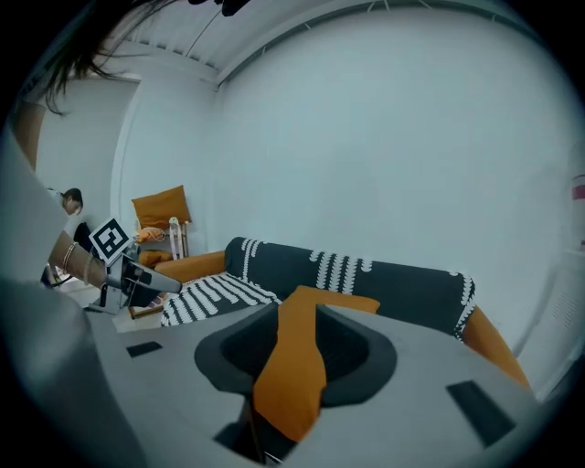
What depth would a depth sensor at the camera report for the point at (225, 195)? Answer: Around 125.4 centimeters
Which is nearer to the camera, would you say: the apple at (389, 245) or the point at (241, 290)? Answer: Not found
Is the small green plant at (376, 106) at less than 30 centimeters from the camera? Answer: Not found
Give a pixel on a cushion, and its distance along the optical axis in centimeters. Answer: (334, 301), 52.2 centimeters
